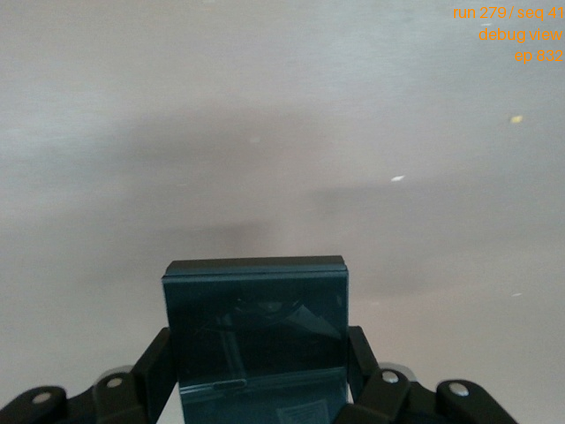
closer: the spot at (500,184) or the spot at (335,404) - The spot at (335,404)
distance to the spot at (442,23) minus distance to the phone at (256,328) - 64 millimeters
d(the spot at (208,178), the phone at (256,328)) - 121 millimeters
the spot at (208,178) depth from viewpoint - 225 millimeters
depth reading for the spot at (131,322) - 260 millimeters
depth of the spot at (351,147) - 220 millimeters
